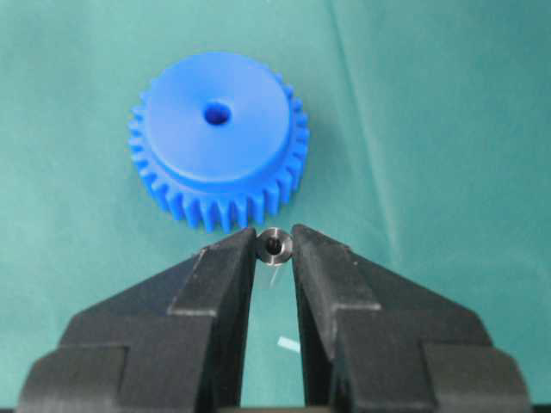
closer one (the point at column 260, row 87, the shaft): shaft
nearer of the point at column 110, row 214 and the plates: not found
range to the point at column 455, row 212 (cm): 29
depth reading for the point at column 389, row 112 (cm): 31
